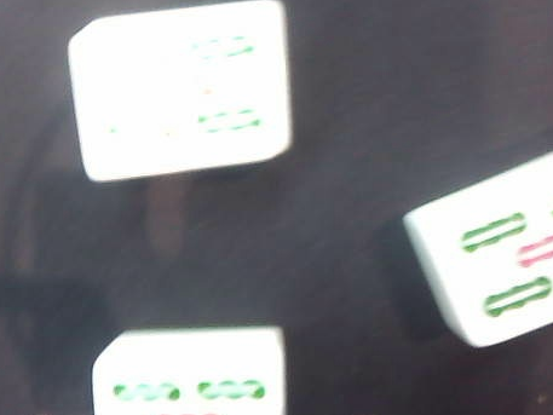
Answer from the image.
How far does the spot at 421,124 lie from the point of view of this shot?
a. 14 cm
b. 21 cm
a
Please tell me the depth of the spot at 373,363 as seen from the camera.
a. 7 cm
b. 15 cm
b
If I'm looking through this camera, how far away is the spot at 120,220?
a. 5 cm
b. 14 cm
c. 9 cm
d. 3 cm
b
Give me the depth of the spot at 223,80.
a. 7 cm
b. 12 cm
b
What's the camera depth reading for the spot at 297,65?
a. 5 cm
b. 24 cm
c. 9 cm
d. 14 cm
d
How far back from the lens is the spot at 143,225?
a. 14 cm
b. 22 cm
a
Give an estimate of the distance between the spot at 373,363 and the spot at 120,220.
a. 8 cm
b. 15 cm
a
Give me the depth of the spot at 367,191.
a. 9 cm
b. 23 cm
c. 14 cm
c
